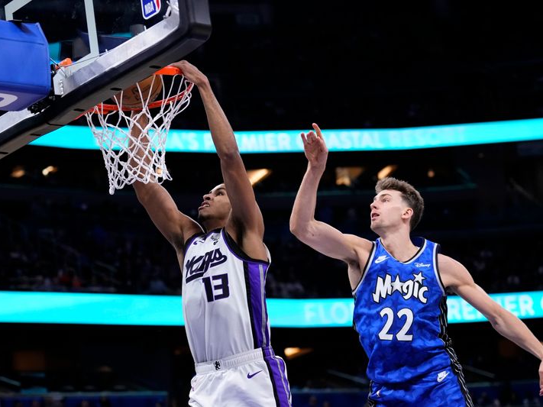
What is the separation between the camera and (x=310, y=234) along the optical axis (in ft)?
14.7

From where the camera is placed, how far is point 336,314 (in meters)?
18.9

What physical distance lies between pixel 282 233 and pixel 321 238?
1879cm

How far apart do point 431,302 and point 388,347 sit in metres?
0.37

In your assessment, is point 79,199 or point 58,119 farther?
point 79,199

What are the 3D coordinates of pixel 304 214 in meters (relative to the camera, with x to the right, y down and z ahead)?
(0.19, 0.06, 4.44)

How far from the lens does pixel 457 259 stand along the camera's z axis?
2216 cm

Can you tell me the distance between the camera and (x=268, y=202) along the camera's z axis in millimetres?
23470

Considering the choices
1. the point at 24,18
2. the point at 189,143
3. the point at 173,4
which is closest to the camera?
the point at 173,4

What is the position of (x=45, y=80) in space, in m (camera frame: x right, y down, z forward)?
(-1.12, -0.61, 3.88)

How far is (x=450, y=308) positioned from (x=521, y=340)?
15.2m

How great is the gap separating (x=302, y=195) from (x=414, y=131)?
18451 mm

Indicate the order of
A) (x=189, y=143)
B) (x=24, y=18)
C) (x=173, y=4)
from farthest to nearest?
(x=189, y=143) → (x=24, y=18) → (x=173, y=4)

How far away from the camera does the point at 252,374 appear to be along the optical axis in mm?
4098

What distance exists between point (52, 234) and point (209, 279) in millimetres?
15272

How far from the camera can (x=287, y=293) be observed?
1931cm

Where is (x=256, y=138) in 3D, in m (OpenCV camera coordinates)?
(-0.41, -1.75, 21.11)

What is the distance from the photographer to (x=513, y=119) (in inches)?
877

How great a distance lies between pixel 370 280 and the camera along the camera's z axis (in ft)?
15.0

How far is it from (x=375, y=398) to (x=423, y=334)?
1.48ft

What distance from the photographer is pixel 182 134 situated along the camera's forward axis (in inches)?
805

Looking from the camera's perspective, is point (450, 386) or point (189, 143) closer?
point (450, 386)
